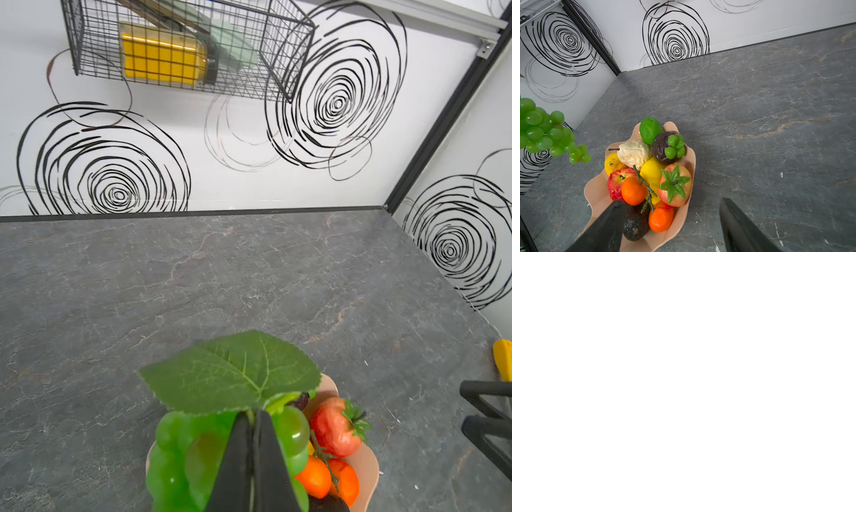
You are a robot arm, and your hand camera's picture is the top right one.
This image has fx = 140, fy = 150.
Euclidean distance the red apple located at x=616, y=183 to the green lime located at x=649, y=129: 11.6 cm
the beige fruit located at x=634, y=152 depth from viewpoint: 27.7 cm
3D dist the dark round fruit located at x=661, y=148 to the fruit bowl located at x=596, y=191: 18.7 cm
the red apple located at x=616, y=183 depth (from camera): 25.7 cm
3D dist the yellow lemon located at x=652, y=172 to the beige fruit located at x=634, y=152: 5.6 cm
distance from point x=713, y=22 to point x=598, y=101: 62.0 cm
